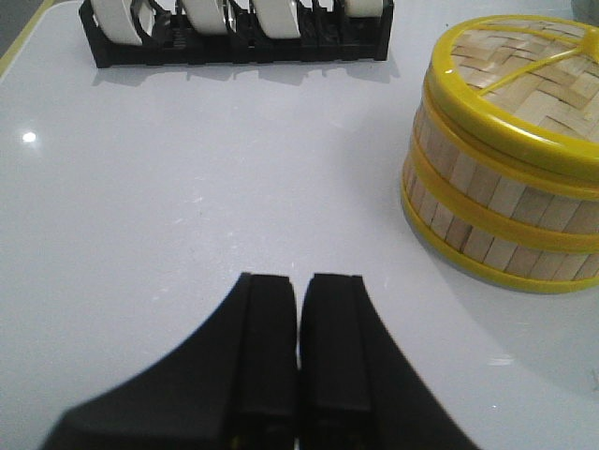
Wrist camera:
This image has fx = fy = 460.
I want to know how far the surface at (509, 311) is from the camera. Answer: Maybe 37.9 centimetres.
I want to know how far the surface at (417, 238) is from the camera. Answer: Maybe 43.1 centimetres.
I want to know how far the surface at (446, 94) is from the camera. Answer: Maybe 34.3 centimetres.
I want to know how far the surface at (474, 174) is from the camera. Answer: Maybe 34.6 centimetres.
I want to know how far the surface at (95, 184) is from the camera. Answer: Maybe 47.8 centimetres.
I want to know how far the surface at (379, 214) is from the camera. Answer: Maybe 45.3 centimetres.
